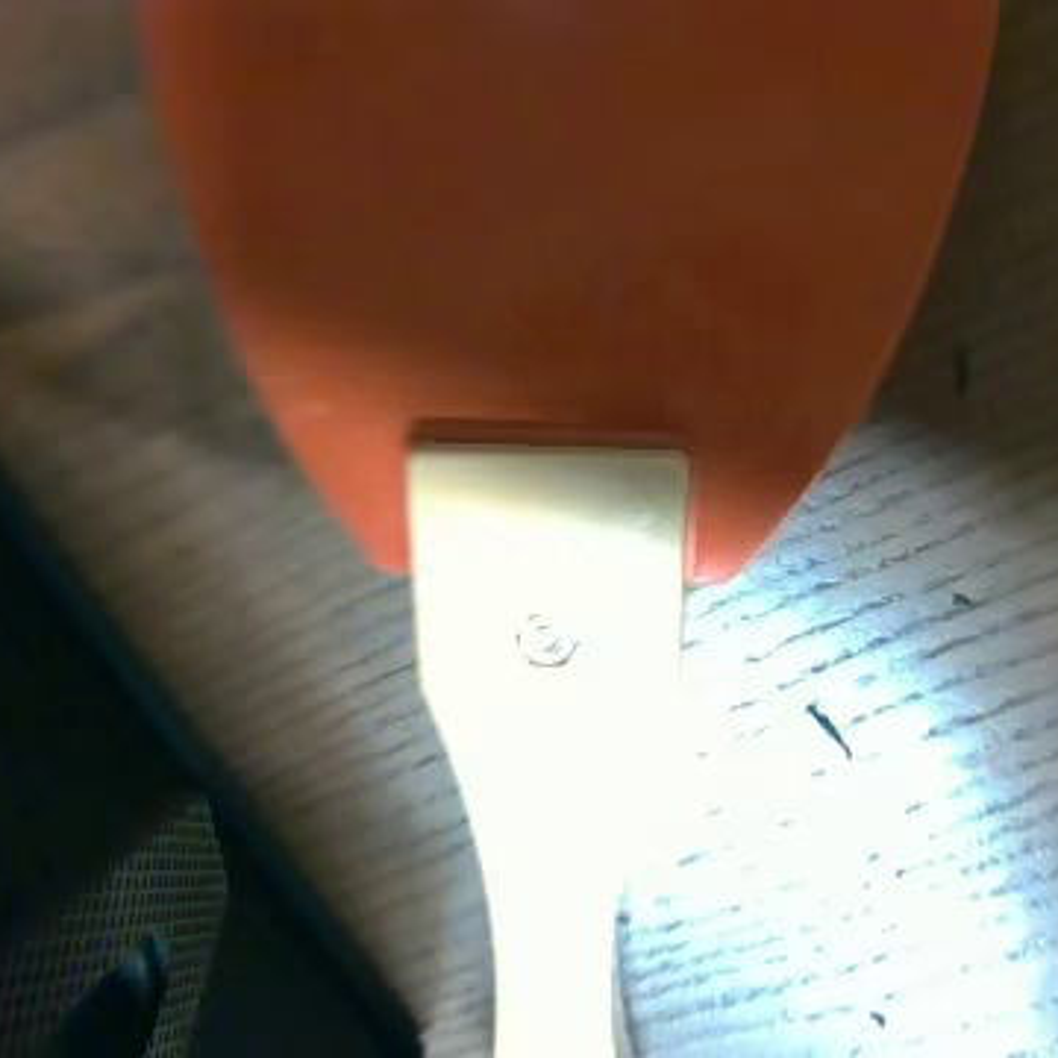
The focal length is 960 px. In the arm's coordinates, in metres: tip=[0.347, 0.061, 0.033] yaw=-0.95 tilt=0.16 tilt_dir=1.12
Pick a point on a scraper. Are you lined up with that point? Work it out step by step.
Scraper: pixel (468, 333)
Going straight down, the gripper lands at: (629, 749)
Gap right in the picture ≈ -0.018 m
Gap up in the picture ≈ 0.051 m
Picture right, in the arm's axes = (cos(yaw), sin(yaw)) = (cos(-0.95), sin(-0.95)) = (0.582, -0.813)
Picture up, in the arm's axes = (-sin(yaw), cos(yaw)) = (0.813, 0.582)
Move = gap right × picture right + gap up × picture up = -0.018 × (0.582, -0.813) + 0.051 × (0.813, 0.582) = (0.031, 0.044) m
New position = tip + move = (0.347, 0.061) + (0.031, 0.044) = (0.378, 0.105) m
Length of the move = √(0.031² + 0.044²) = 0.054 m
Lined up (within 0.02 m)? 0.054 ≥ 0.02, so no
